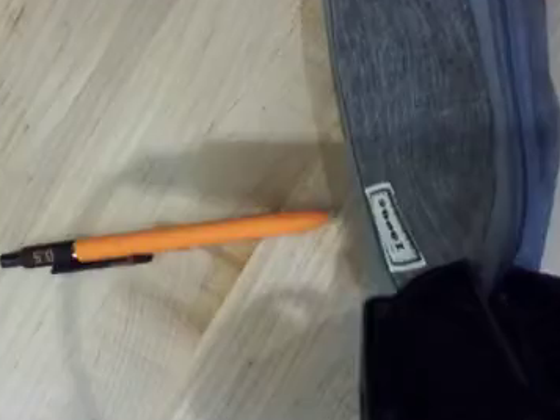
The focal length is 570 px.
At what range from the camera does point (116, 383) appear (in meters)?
0.272

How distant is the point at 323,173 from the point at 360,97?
0.043m

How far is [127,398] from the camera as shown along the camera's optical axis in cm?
27.2

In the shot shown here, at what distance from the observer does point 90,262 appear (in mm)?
267

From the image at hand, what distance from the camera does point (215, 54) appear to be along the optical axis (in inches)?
10.73

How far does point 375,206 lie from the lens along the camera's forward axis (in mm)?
237

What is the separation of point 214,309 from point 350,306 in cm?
6.4

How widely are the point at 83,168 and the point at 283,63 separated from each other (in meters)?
0.103

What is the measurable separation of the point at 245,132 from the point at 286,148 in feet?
0.066

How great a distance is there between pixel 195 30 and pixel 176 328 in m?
0.138

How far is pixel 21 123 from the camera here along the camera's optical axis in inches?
10.90

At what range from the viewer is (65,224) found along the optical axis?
0.902 ft

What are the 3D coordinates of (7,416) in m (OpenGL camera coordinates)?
(-0.123, -0.094, -0.275)

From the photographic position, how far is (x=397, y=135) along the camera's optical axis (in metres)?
0.226

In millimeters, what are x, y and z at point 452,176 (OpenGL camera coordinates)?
(65, 13, -210)

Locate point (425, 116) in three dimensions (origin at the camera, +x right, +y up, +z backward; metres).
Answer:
(0.056, 0.036, -0.217)

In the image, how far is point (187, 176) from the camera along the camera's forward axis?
272 mm

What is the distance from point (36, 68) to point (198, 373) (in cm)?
15.8
